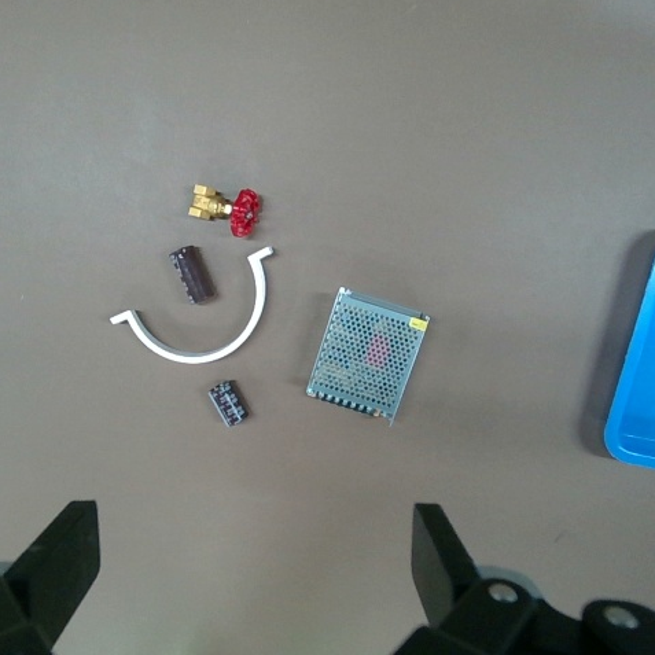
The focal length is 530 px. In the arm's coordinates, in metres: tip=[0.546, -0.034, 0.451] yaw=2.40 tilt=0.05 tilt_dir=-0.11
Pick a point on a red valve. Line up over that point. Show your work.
Red valve: pixel (246, 208)
Going straight down, the gripper lands at: (296, 338)
Offset right in the picture: about -0.049 m
Offset up in the picture: about 0.144 m
Picture right, in the arm's axes = (cos(yaw), sin(yaw)) = (cos(2.40), sin(2.40)) = (-0.737, 0.675)
Picture up, in the arm's axes = (-sin(yaw), cos(yaw)) = (-0.675, -0.737)
Move = offset right * picture right + offset up * picture up = -0.049 * (-0.737, 0.675) + 0.144 * (-0.675, -0.737) = (-0.061, -0.139) m
Target = tip + move = (0.546, -0.034) + (-0.061, -0.139) = (0.485, -0.173) m
Distance to move = sqrt((-0.061)^2 + (-0.139)^2) = 0.152 m
Lined up before the move (within 0.02 m)? 0.152 >= 0.02, so no
